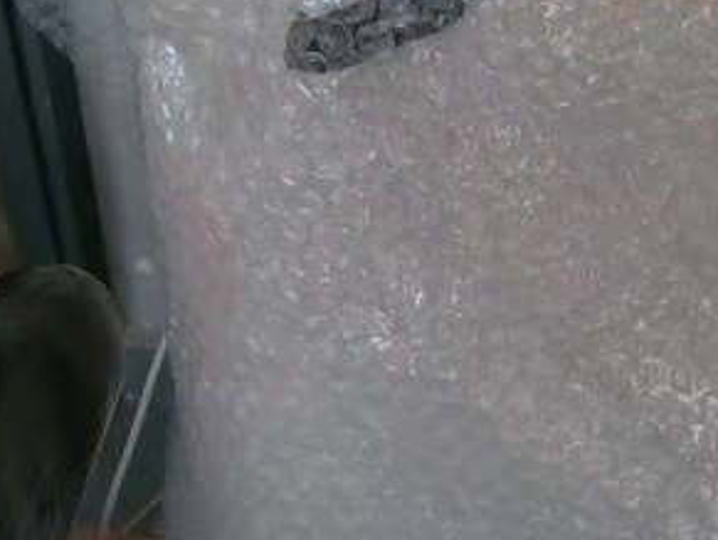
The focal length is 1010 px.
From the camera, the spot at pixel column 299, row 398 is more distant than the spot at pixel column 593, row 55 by 9.7 centimeters.
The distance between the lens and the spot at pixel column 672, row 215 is 28.7 centimeters.
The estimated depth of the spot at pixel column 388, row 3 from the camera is 28.9 centimeters.
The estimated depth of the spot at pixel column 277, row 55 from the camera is 30.8 centimeters.
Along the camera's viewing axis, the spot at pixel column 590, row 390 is 32.4 centimeters out.
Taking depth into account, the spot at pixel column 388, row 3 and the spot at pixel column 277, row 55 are 4.0 centimeters apart.
